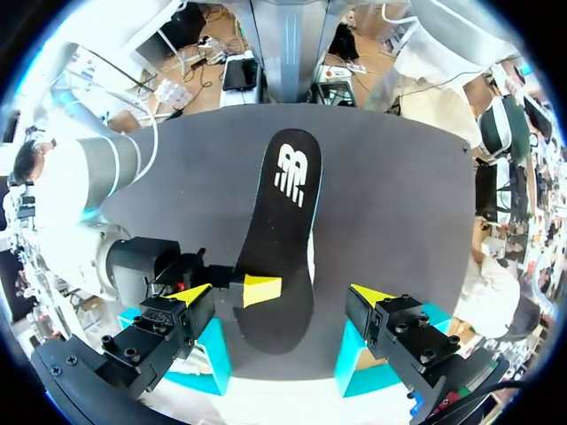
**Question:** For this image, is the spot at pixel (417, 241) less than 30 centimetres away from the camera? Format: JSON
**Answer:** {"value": false}

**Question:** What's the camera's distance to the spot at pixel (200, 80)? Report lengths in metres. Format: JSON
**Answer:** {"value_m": 1.184}

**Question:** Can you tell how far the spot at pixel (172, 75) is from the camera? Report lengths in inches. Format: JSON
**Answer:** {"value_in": 46.1}

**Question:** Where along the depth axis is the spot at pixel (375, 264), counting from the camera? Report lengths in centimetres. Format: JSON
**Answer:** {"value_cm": 49.0}

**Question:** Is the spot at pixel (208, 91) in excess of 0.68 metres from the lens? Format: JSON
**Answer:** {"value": true}

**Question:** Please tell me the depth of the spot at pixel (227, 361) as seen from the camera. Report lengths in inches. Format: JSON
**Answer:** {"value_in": 20.2}

